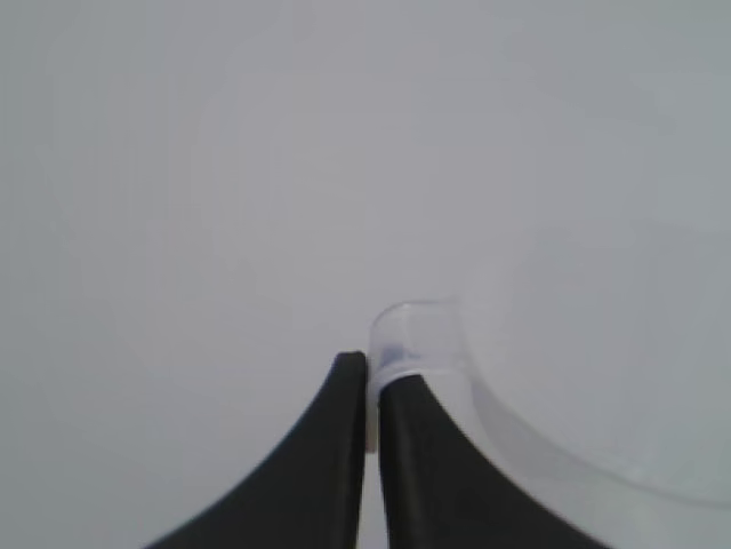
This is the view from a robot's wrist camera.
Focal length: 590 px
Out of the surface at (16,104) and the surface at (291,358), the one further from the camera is the surface at (16,104).
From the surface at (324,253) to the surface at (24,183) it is 17.5 cm.
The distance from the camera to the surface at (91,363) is 30.7 cm.
